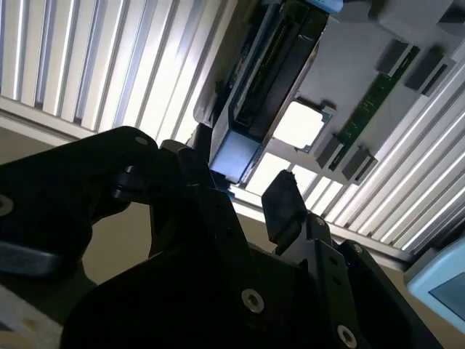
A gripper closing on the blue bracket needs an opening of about 19mm.
